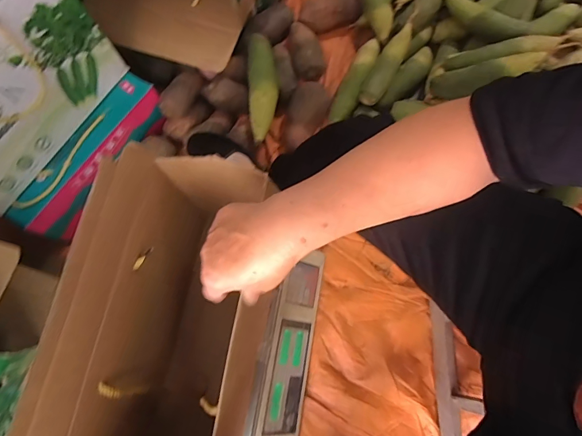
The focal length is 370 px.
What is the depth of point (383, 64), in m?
0.765
